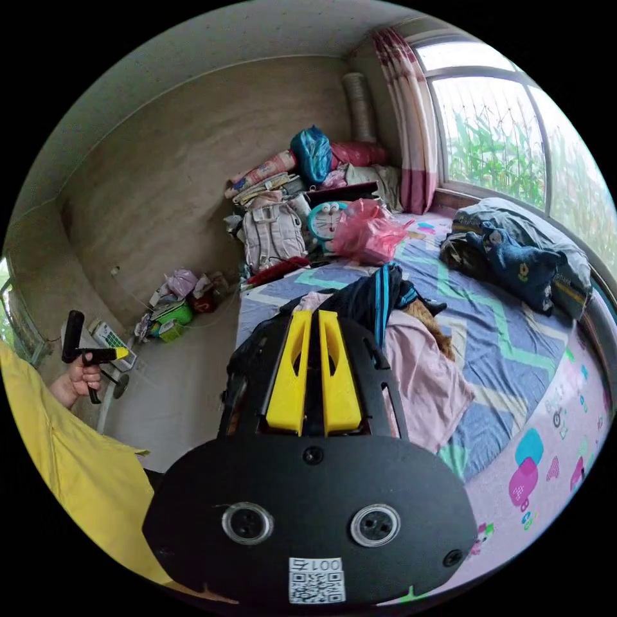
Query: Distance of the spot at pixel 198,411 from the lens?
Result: It's 47.8 in away.
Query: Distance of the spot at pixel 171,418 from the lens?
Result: It's 46.3 in away.
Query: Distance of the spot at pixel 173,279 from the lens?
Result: It's 75.2 in away.
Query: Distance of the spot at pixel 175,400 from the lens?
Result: It's 52.0 in away.
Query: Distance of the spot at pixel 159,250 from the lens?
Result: It's 72.0 in away.
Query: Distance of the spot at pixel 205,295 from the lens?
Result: It's 85.7 in away.
